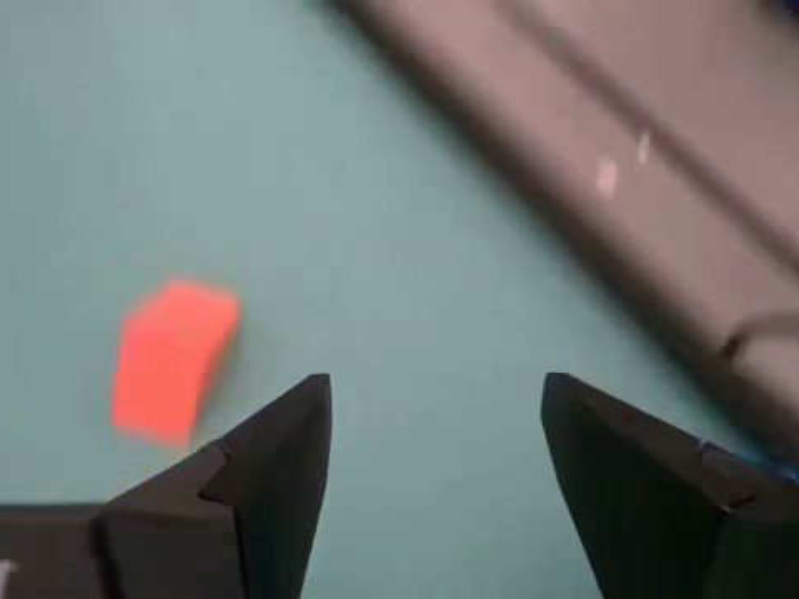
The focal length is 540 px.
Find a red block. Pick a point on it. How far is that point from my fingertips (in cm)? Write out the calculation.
Where the fingertips would meet: pixel (437, 393), depth ≈ 10.9 cm
Red block: pixel (180, 326), depth ≈ 19.1 cm
Ahead = object depth - fingertip depth = 19.1 - 10.9 = 8.2 cm
Right of the fingertips ≈ -8.4 cm
Down from the fingertips ≈ -1.0 cm
Total distance = sqrt(ahead^2 + right^2 + down^2) = sqrt(8.2^2 + (-8.4)^2 + (-1.0)^2) = 11.8 cm
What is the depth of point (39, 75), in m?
0.24
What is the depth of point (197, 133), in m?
0.24
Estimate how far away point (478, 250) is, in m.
0.24
